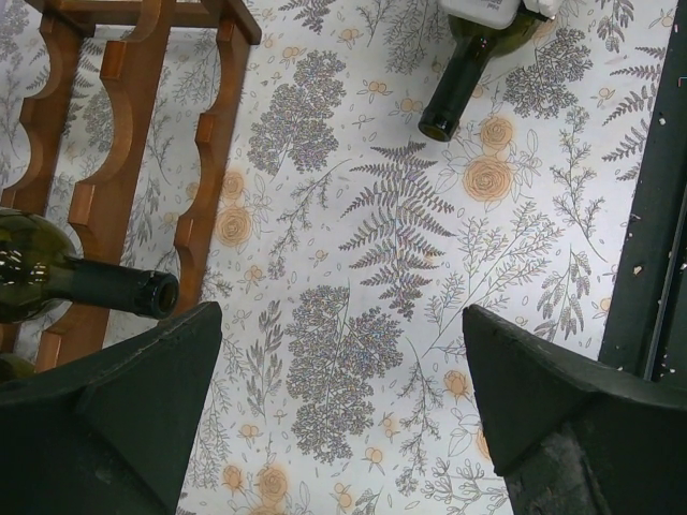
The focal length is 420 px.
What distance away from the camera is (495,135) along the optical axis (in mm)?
359

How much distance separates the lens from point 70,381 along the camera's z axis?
0.08m

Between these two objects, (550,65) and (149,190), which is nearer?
(550,65)

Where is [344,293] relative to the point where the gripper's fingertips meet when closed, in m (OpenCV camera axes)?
(0.001, 0.009, 0.226)

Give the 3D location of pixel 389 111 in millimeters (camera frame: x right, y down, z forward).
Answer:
(40, -138, 382)

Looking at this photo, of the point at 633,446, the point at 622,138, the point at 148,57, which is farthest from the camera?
the point at 622,138

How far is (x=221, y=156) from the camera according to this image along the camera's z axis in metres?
0.40

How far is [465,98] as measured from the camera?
314 mm

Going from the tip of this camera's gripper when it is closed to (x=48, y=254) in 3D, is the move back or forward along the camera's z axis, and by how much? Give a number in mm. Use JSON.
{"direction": "forward", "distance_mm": 110}

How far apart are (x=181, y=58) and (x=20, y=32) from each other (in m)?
0.22

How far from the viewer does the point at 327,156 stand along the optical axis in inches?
15.39

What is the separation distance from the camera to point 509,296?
34.5cm

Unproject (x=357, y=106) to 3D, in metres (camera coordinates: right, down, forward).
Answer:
(0.012, -0.144, 0.389)

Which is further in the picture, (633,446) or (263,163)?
(263,163)

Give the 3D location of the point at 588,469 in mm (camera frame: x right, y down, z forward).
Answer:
(44, 37, 74)

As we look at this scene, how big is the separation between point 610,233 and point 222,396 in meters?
0.36

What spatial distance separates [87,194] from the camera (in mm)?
262

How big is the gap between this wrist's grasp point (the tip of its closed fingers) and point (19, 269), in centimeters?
22.1

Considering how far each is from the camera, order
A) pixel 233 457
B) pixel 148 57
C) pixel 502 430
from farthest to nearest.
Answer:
pixel 233 457 > pixel 148 57 > pixel 502 430

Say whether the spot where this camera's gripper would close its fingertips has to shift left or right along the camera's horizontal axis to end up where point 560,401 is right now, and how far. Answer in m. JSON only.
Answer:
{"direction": "right", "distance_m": 0.045}

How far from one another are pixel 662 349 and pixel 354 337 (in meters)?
0.24

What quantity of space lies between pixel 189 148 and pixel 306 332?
8.74 inches

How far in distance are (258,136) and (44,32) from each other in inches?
10.01

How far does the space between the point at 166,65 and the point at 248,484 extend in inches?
16.85

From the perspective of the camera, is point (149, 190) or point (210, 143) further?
point (149, 190)

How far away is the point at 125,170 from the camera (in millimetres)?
284

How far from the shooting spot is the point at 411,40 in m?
0.38
